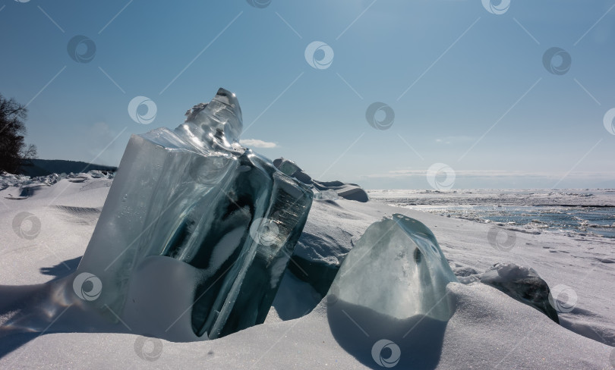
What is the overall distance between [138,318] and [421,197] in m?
27.3

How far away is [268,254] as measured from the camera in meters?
1.75

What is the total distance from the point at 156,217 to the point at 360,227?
7.22ft

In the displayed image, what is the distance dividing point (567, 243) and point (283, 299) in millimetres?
4622

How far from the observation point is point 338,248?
2.47 m

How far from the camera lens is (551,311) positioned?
1.68 meters

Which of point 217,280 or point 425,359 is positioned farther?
point 217,280

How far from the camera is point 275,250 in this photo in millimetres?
1770

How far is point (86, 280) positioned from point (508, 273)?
77.1 inches

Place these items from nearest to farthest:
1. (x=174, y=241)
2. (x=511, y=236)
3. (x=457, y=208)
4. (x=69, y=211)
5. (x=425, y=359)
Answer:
(x=425, y=359)
(x=174, y=241)
(x=69, y=211)
(x=511, y=236)
(x=457, y=208)

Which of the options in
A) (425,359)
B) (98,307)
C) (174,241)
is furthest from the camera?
(174,241)

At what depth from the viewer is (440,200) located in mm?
21344

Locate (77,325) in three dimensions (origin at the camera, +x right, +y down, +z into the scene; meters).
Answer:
(-0.83, 0.51, 1.23)

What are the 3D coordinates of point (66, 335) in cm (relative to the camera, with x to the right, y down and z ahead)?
(-74, 46, 104)

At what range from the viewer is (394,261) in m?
1.57

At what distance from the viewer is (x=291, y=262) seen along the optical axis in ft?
7.40

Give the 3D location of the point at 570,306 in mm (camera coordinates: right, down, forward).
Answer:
(1574, 729, 2035)

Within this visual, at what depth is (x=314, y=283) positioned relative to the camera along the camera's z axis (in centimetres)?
217

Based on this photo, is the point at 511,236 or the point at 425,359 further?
the point at 511,236

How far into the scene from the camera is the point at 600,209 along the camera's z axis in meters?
11.9

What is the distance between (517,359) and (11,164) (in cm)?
1847

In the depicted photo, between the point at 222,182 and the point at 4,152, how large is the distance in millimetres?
17291

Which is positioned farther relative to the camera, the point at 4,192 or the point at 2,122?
the point at 2,122
